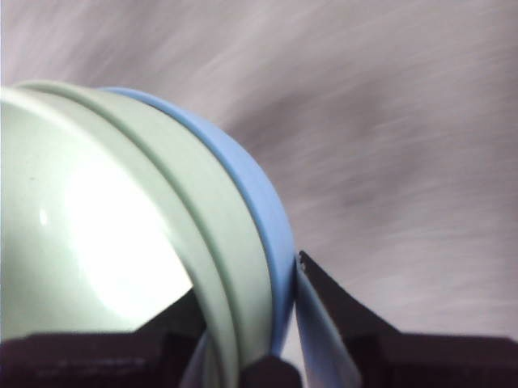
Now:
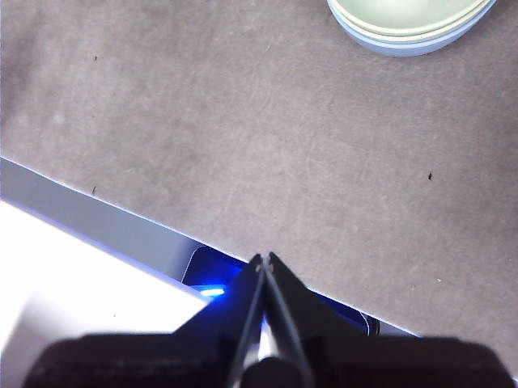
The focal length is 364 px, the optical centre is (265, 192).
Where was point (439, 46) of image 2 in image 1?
out of view
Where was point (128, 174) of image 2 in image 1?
out of view
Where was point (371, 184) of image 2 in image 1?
out of view
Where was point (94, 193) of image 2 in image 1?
out of view
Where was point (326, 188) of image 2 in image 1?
out of view
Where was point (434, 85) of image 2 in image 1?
out of view
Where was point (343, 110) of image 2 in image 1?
hidden
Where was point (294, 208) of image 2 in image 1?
out of view
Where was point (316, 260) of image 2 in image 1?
out of view
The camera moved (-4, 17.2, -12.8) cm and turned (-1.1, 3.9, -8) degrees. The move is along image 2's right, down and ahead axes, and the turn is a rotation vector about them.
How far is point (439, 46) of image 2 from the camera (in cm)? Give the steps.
In image 1: out of view, so can't triangulate
Depth ≈ 28.9 cm
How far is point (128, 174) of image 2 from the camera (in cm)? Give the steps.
In image 1: out of view, so can't triangulate
Depth ≈ 40.1 cm
